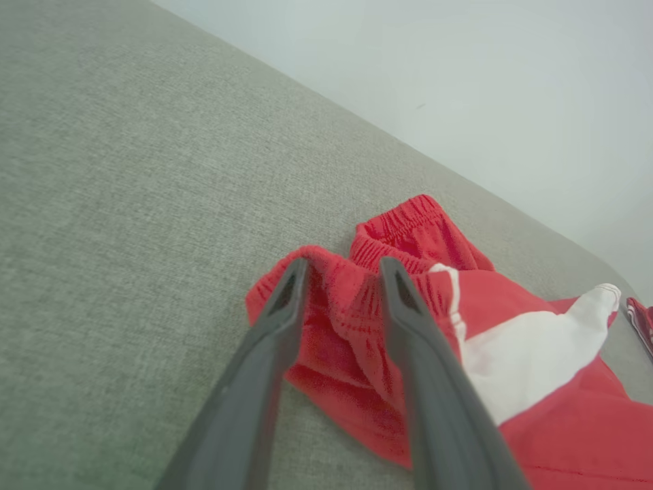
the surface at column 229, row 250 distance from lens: 0.15 m
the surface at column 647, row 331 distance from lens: 0.36 m
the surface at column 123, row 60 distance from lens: 0.20 m
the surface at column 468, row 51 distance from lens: 0.44 m
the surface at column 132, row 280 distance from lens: 0.12 m
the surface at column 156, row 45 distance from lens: 0.22 m
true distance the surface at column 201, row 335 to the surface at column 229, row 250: 0.04 m
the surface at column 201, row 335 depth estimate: 0.13 m
